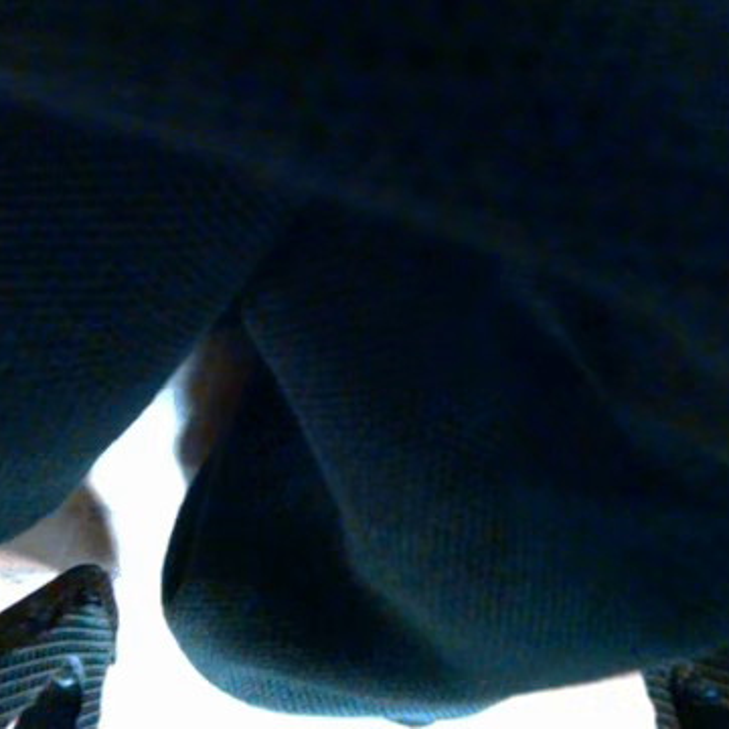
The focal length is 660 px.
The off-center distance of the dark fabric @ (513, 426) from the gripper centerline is 1.4cm to the right.
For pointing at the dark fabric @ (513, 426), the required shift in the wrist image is up.
